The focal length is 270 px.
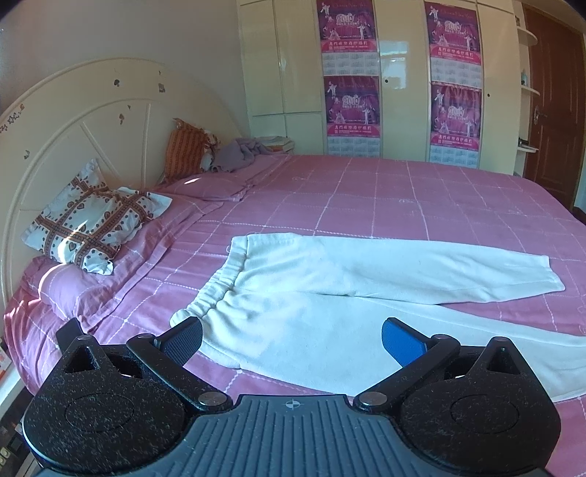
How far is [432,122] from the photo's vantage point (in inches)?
61.76

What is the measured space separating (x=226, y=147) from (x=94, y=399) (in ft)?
4.761

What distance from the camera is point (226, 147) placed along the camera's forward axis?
4.388 feet

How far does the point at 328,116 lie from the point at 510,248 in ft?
5.145

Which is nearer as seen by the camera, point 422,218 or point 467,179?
point 422,218

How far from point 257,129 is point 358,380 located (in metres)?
2.000

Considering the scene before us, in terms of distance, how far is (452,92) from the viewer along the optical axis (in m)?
1.402

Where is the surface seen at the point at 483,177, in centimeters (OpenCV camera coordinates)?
(94.6, -38.6, 108.3)

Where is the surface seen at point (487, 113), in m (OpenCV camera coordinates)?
(1.366, -0.989, 1.383)

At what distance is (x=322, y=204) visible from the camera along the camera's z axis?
867mm

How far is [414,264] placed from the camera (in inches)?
22.74

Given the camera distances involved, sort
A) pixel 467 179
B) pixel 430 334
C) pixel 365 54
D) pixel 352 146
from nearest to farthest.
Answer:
pixel 430 334, pixel 467 179, pixel 365 54, pixel 352 146

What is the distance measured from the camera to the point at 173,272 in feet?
2.145

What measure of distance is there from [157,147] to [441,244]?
1.172 m

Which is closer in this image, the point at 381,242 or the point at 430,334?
the point at 430,334

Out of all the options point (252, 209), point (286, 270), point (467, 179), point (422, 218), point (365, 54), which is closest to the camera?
point (286, 270)

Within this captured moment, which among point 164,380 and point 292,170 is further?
point 292,170

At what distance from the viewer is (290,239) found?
679 mm

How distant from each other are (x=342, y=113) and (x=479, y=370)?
6.483 ft

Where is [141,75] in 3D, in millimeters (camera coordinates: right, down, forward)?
(-654, -781, 875)

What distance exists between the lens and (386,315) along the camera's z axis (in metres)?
0.470

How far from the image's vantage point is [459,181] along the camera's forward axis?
1.036 metres

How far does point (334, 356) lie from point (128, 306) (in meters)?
0.464
